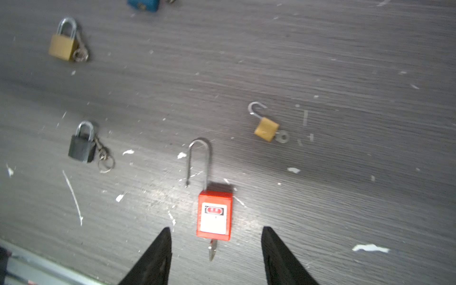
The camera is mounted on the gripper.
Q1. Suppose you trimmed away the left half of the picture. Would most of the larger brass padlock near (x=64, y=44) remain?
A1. no

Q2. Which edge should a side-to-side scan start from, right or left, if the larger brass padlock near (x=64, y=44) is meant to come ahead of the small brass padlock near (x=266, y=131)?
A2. left

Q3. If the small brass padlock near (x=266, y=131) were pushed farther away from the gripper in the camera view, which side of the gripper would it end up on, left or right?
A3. right

